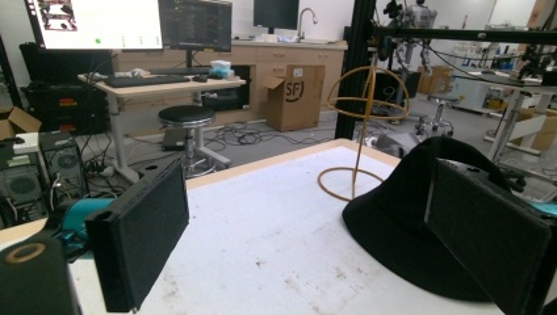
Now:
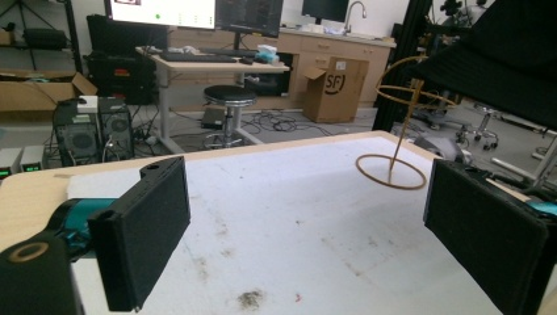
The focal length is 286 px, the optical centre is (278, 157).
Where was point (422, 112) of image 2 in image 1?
[381, 108]
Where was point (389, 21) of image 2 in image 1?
[340, 25]
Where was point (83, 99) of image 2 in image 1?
[20, 138]
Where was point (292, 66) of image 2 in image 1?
[250, 77]
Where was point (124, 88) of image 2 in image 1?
[72, 118]
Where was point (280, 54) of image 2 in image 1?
[235, 67]
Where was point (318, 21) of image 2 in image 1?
[271, 31]
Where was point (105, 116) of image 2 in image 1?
[49, 153]
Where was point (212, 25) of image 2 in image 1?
[159, 45]
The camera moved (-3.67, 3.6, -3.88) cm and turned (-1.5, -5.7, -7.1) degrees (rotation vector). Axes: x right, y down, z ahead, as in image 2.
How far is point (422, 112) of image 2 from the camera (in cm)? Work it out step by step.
Match in image 1: (381, 108)
Lens distortion: small
Without the rotation = (381, 108) rotated by (1.5, 5.7, 7.1) degrees = (421, 114)
Disparity in y = 114 − 112 = 2 px, too small to triangulate
Estimated depth ≈ 370.5 cm
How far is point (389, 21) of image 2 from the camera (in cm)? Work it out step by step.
Match in image 1: (340, 25)
Lens distortion: small
Without the rotation = (340, 25) rotated by (1.5, 5.7, 7.1) degrees = (389, 23)
Disparity in y = 23 − 21 = 2 px, too small to triangulate
Estimated depth ≈ 384.5 cm
